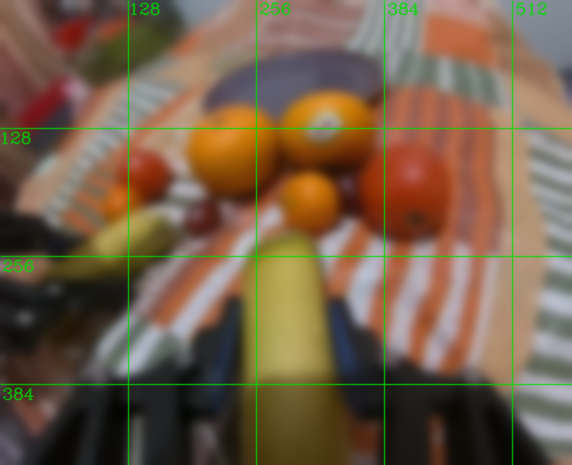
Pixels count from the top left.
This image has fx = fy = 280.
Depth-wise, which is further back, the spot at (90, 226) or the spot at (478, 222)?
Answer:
The spot at (90, 226)
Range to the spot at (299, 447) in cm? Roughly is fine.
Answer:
6 cm
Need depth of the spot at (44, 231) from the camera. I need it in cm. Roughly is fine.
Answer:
14 cm
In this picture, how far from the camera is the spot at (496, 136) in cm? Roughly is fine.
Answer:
18 cm
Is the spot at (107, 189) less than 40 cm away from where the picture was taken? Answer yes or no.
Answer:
Yes
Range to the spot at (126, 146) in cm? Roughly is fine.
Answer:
29 cm
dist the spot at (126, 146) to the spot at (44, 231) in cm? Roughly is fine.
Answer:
19 cm
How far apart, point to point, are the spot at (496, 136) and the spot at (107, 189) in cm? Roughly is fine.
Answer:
35 cm
